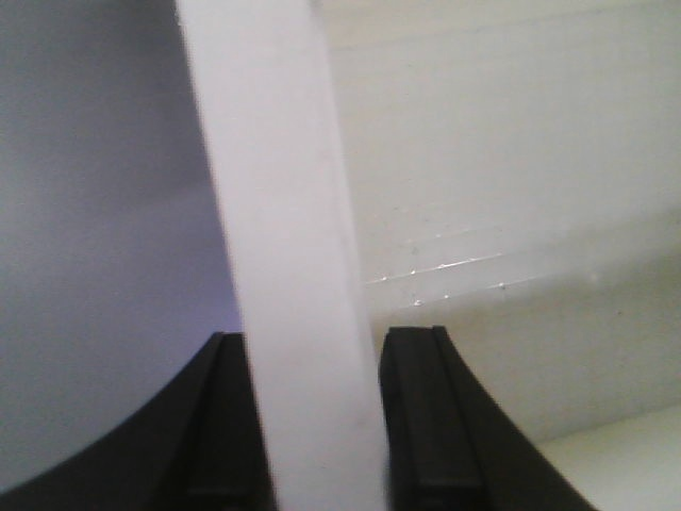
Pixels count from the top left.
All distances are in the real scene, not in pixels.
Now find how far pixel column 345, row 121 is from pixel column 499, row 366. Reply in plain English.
As the crow flies, pixel column 499, row 366 to pixel column 345, row 121 is 17.1 centimetres.
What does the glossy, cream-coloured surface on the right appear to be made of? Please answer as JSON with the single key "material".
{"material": "plastic"}
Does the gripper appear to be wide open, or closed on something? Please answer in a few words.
Closed on something
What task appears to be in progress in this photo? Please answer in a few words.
Handling a long white strip
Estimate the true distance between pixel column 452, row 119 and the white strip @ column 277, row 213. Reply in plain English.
From pixel column 452, row 119 to the white strip @ column 277, row 213 it is 24.0 centimetres.
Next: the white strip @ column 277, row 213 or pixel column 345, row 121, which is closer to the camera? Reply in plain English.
Of the white strip @ column 277, row 213 and pixel column 345, row 121, the camera is closer to the white strip @ column 277, row 213.
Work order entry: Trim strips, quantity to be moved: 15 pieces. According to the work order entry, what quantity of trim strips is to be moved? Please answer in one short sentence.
The quantity to be moved is 15 pieces.
